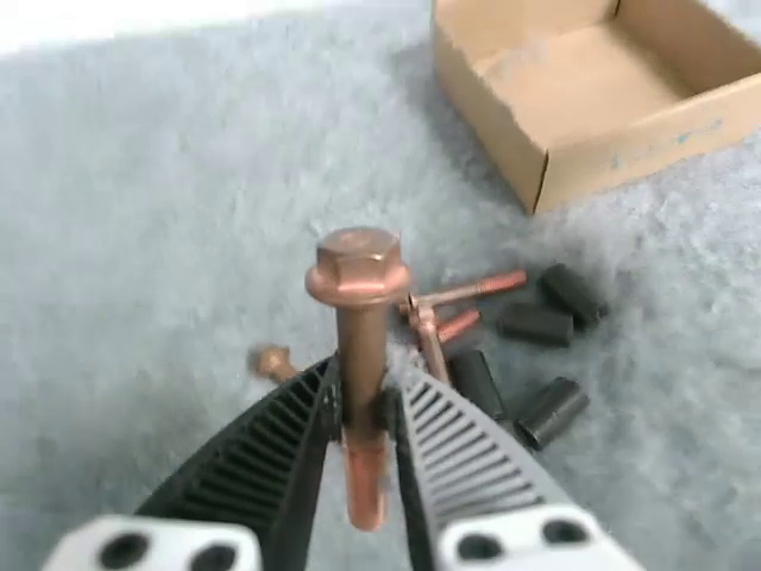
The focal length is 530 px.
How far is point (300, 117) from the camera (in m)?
0.40
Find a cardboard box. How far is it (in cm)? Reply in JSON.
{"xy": [585, 95], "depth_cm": 37.3}
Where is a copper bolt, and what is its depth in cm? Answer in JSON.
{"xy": [501, 282], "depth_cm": 29.0}
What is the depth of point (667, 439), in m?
0.24
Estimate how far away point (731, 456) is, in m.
0.24
